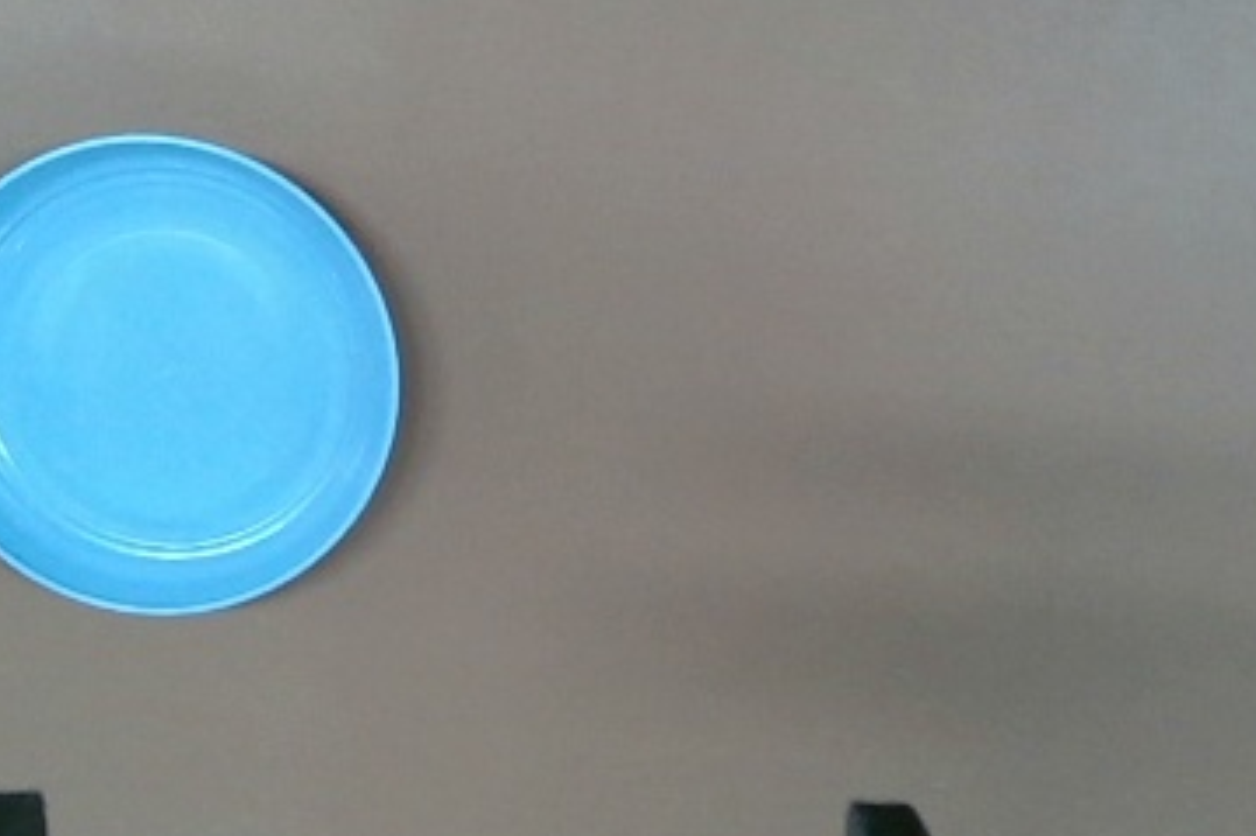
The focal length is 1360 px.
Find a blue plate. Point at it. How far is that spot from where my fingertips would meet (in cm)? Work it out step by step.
Where the fingertips would meet: at (458, 827), depth: about 16.4 cm
Blue plate: at (155, 355), depth: about 56.6 cm
Ahead = object depth - fingertip depth = 56.6 - 16.4 = 40.2 cm
Right of the fingertips: about -15.3 cm
Down from the fingertips: about -5.1 cm
Distance = sqrt(ahead^2 + right^2 + down^2) = sqrt(40.2^2 + (-15.3)^2 + (-5.1)^2) = 43.3 cm
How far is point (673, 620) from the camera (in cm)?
59.8
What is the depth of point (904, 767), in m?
0.61
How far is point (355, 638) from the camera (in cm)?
59.5
